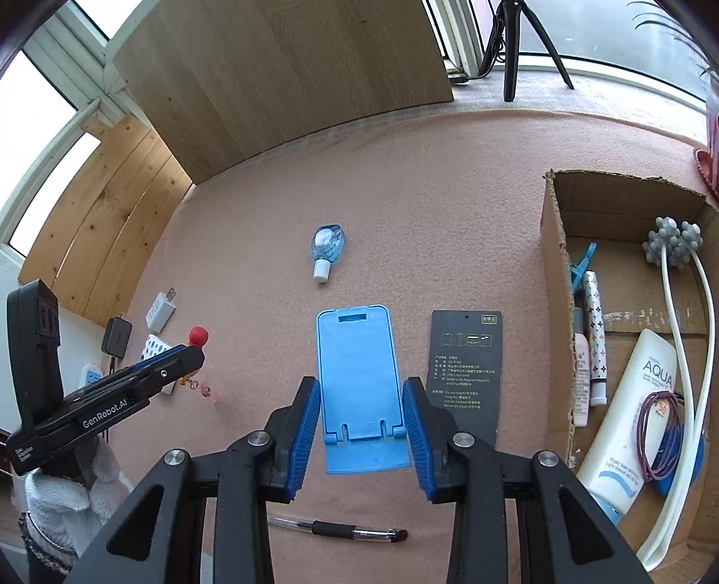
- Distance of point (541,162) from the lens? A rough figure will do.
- 9 inches.
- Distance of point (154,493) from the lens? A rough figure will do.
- 2 inches.
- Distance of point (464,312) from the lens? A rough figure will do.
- 7 inches.
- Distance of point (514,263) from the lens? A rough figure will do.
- 8 inches.
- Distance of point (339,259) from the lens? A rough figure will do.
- 10 inches.
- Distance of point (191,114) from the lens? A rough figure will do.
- 16 inches.
